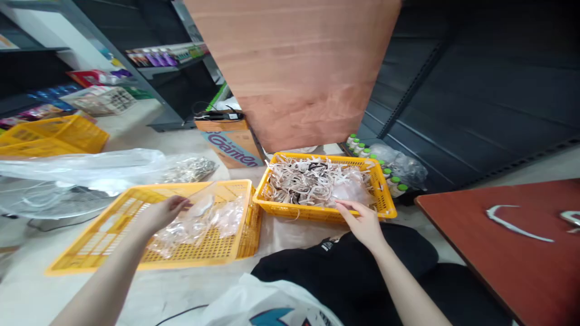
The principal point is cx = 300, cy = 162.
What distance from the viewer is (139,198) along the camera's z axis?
2.540 feet

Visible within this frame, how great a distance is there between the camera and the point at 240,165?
3.699 feet

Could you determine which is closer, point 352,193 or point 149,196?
point 352,193

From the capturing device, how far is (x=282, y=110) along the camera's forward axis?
0.84m

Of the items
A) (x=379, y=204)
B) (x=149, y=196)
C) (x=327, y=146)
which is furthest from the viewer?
(x=327, y=146)

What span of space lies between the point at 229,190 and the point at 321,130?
810 millimetres

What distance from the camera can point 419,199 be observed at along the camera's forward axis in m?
0.39

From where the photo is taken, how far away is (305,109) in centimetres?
87.2

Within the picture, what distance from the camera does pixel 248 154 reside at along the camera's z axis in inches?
39.71

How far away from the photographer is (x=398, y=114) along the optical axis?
1.00 m

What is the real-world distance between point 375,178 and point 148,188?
122.2 centimetres

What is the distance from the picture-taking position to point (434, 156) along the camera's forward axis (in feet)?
2.74

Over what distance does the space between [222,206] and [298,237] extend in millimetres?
489

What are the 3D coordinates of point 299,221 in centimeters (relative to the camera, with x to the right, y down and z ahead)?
(-0.4, 45.5, 83.6)

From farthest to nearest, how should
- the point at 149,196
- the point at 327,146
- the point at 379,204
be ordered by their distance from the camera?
the point at 327,146, the point at 149,196, the point at 379,204

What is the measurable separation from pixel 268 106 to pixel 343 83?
43.3cm

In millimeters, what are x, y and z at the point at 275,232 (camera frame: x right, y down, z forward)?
(-135, 524, 808)

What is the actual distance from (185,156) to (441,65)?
1.71 metres

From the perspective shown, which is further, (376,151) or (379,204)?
(376,151)

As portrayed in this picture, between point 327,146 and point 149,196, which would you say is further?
point 327,146

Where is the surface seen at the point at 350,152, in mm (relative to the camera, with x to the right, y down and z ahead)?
(397, -110, 1133)

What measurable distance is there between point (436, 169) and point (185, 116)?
2426 mm

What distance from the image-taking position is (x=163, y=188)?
780mm
